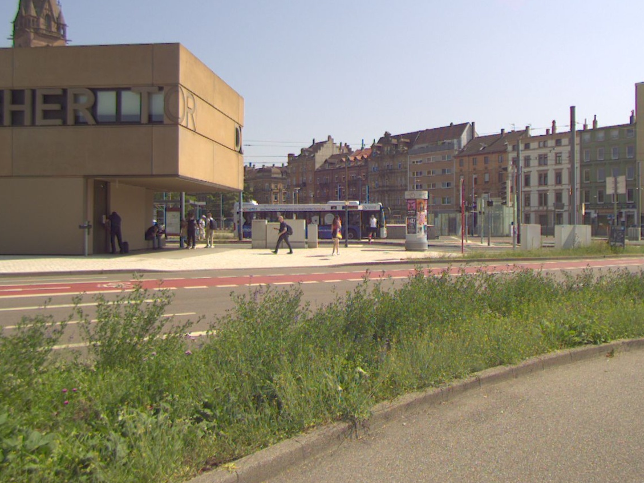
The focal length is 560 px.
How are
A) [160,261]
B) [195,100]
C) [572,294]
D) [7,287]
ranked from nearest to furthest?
[572,294]
[7,287]
[160,261]
[195,100]

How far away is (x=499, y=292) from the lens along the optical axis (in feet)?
25.1

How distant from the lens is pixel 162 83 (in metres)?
20.3

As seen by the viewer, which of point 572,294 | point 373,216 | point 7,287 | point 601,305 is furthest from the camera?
point 373,216

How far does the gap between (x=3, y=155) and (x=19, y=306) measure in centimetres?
1455

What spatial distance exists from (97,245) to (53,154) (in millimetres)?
3669

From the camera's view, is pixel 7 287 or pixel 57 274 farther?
pixel 57 274

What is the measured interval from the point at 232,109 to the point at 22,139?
9.81 meters

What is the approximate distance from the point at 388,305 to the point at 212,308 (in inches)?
170

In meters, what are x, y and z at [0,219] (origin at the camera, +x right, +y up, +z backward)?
(-11.91, 0.79, -21.22)

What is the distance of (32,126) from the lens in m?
21.0

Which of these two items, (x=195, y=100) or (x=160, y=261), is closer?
(x=160, y=261)

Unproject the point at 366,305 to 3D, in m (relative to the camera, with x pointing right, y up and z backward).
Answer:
(0.48, -0.66, -6.06)

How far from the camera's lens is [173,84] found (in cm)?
2034

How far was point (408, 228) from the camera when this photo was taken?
27.1m

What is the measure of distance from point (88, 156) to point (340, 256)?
9917 millimetres

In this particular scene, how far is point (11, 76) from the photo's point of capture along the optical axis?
2097cm

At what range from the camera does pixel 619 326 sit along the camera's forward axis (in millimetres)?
6589

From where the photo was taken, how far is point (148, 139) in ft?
67.2

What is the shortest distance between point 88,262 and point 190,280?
5.58 metres

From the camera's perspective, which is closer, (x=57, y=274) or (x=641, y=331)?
(x=641, y=331)

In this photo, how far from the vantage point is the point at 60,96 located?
69.2 feet

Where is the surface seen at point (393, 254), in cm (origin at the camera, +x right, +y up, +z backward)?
(284, -47, -2207)
